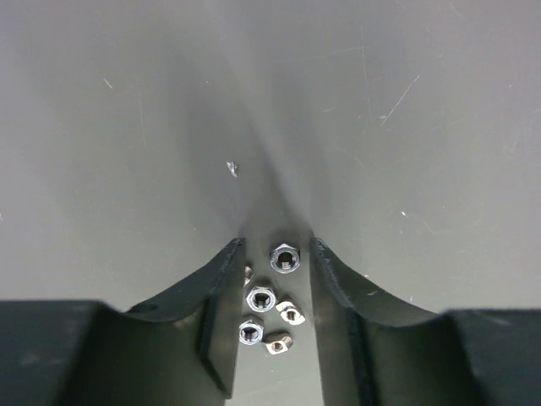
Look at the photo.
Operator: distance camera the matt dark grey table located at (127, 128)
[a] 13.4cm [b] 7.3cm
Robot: a
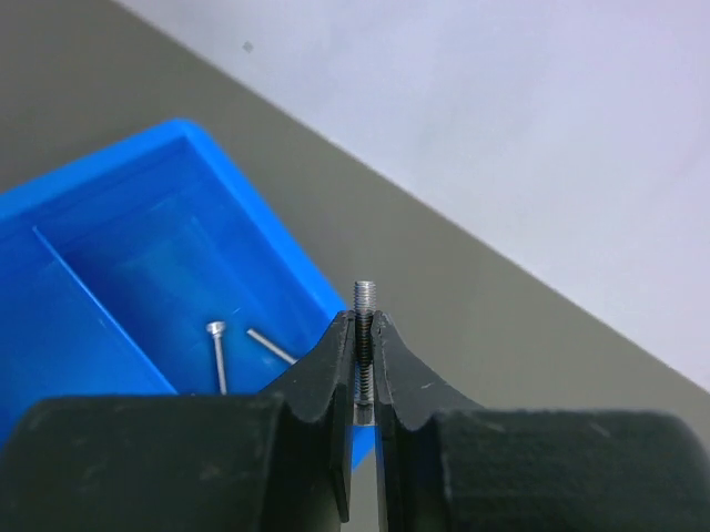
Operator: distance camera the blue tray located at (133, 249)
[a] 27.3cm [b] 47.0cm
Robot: a
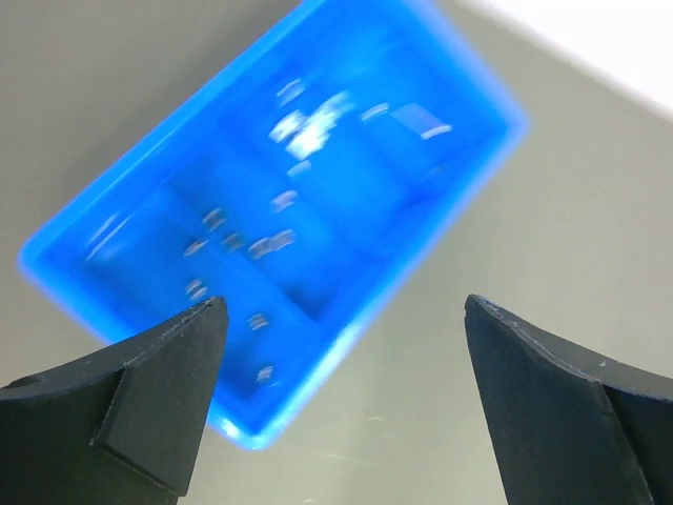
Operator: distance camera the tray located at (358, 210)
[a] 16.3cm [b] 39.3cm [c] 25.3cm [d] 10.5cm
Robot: b
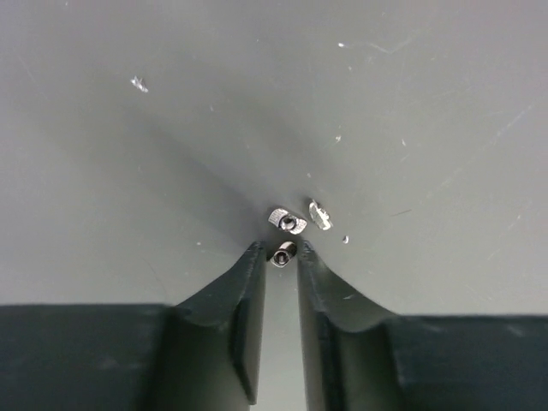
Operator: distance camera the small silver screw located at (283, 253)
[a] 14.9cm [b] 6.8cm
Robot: a
